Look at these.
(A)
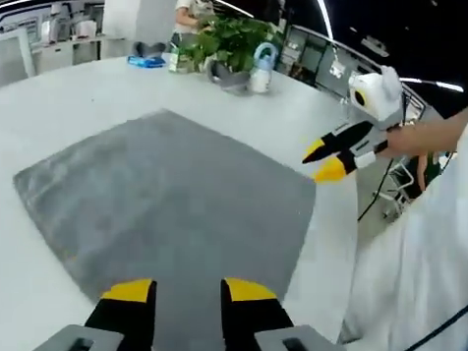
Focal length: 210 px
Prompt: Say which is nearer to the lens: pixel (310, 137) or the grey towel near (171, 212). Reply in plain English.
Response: The grey towel near (171, 212).

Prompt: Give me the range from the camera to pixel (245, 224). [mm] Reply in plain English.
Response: Around 247 millimeters.

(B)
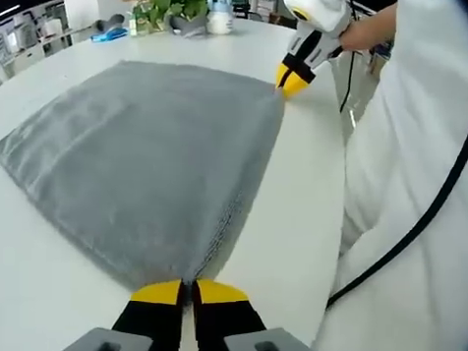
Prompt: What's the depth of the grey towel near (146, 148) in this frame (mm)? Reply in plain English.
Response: About 186 millimeters from the camera.

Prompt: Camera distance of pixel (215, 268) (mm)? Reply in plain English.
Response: About 128 millimeters.

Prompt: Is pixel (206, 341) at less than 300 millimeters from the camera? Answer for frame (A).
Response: yes

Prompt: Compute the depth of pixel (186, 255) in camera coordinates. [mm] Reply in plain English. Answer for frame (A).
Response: It's about 189 millimeters away.

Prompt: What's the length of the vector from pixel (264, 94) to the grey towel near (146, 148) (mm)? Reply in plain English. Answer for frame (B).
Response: Approximately 199 millimeters.

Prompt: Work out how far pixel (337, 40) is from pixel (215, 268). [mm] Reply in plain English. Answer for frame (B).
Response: Close to 316 millimeters.

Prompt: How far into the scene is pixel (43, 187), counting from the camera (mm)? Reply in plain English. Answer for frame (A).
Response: Close to 178 millimeters.

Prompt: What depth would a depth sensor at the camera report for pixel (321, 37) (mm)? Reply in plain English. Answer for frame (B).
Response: Depth: 235 millimeters.

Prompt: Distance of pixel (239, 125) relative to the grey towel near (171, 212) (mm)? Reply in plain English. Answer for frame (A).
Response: That's roughly 308 millimeters.

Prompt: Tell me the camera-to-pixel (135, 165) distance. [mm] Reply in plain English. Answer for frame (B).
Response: Its depth is about 170 millimeters.

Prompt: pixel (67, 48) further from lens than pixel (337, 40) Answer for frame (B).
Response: yes

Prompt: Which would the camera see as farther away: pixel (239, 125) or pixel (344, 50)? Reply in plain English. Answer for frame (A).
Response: Pixel (344, 50).

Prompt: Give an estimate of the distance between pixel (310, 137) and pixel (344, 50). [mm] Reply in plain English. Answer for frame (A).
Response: Estimated: 6988 millimeters.

